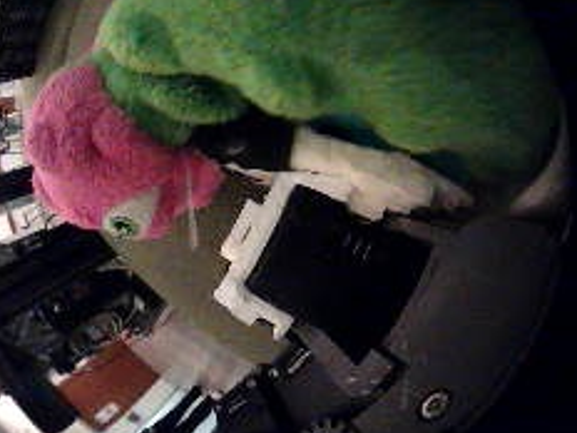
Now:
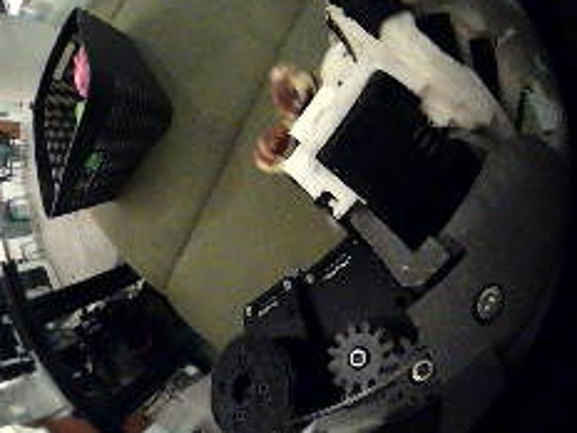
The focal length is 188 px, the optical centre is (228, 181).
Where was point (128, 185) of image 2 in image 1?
[40, 47]
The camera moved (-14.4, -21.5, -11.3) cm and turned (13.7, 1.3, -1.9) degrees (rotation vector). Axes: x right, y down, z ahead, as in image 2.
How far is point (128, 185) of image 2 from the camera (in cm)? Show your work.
Same point in image 1: (40, 47)
Lens distortion: too large to triangulate
Depth by eye ≈ 35.1 cm
